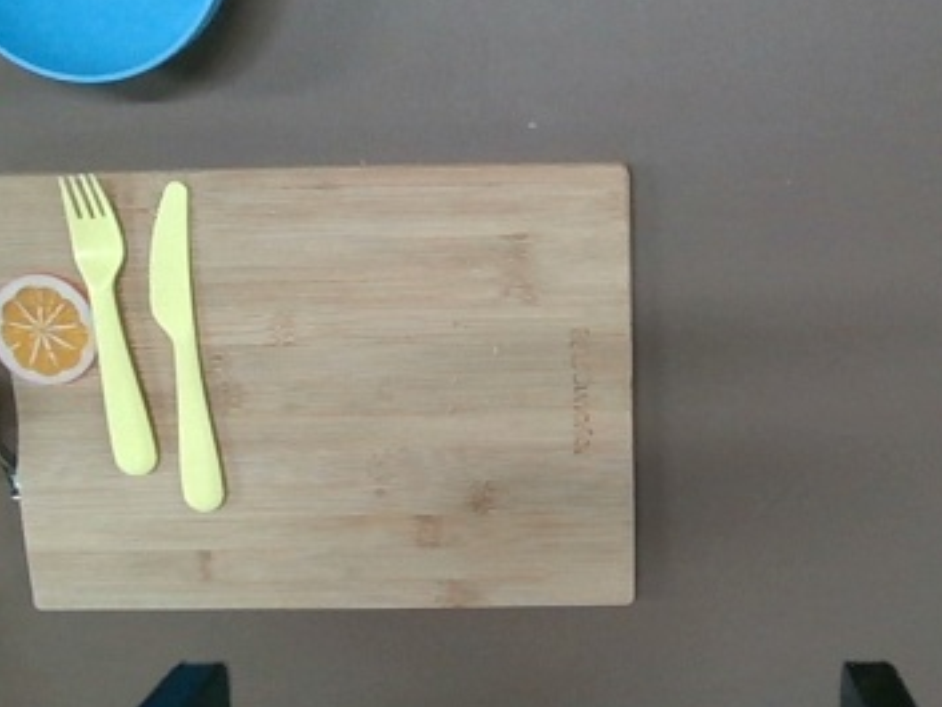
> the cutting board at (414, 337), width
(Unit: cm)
Best guess: 32.2 centimeters.
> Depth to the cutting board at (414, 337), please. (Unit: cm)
About 53.2 centimeters from the camera.
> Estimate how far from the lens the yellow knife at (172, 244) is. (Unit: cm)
It's about 52.2 centimeters away.
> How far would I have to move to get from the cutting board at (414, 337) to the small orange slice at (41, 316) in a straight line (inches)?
approx 7.5 inches
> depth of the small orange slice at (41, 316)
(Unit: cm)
52.6 centimeters or so.
